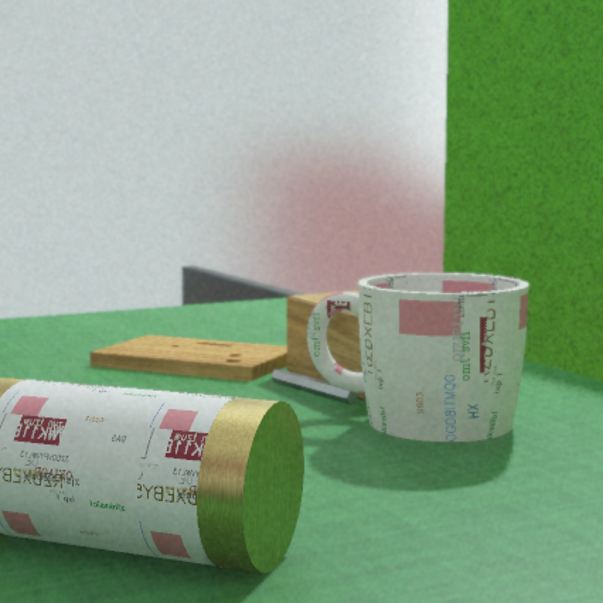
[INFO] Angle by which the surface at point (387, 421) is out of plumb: 10 deg
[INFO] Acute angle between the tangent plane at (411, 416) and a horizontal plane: 81 deg
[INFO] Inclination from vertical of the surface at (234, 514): 2 deg
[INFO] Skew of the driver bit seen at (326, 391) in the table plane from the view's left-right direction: 53 deg
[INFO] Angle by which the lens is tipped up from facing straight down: 82 deg
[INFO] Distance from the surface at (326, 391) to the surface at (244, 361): 8 centimeters
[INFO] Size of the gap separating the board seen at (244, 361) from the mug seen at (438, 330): 8 centimeters
